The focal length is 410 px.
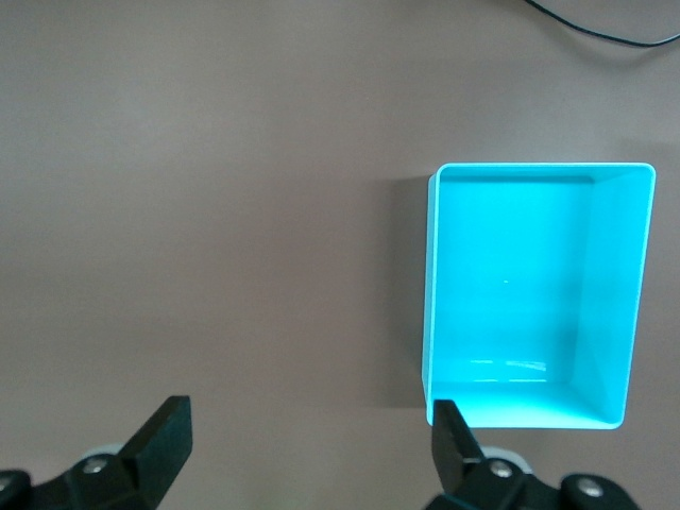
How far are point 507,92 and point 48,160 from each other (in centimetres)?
62.9

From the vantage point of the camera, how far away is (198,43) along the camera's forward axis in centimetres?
53.2

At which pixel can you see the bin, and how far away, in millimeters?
(537, 292), 584 millimeters

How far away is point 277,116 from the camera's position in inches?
21.51

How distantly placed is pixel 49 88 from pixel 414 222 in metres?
0.525

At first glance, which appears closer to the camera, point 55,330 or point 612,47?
point 612,47

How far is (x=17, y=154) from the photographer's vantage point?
563 mm

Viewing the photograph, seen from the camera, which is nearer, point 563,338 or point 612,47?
point 612,47

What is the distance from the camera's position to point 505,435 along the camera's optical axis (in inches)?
24.52

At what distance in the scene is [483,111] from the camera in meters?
0.540

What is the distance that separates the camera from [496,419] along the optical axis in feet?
1.702

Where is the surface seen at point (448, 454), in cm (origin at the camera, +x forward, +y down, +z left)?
(12.4, 6.0, -3.2)

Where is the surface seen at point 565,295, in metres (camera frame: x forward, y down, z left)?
(0.584, 0.056, -0.319)

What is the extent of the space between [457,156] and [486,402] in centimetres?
33.7

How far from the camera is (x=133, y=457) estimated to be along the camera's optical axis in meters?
0.112

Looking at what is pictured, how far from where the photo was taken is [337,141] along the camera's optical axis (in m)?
0.551

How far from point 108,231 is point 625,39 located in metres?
0.735
